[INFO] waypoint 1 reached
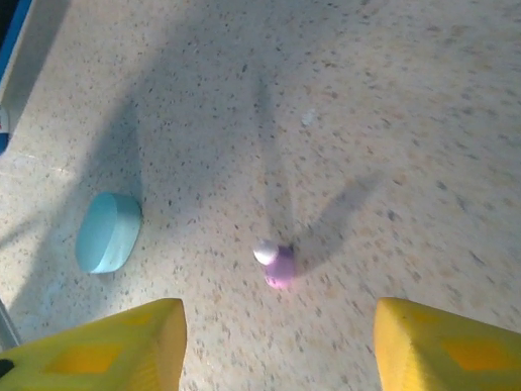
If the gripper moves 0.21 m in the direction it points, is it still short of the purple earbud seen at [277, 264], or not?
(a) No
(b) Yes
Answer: a
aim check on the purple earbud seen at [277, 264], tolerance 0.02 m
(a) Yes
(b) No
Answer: b
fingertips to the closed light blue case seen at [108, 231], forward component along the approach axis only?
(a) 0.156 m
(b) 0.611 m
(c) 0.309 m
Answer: a
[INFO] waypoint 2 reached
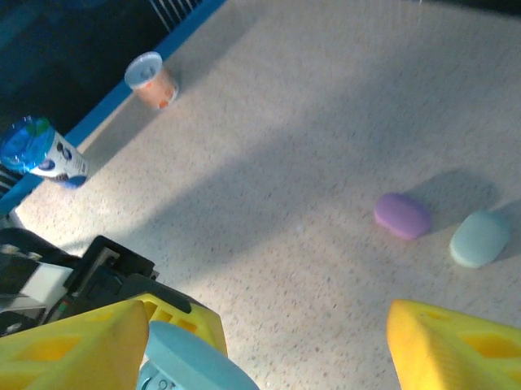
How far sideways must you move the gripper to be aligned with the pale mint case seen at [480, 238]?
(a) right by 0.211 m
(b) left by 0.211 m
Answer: a
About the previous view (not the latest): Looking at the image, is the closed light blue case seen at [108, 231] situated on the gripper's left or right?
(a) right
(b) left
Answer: b
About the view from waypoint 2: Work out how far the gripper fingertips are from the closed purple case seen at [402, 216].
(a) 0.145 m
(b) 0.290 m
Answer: b
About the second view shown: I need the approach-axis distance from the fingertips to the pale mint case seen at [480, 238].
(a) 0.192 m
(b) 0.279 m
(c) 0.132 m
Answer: a
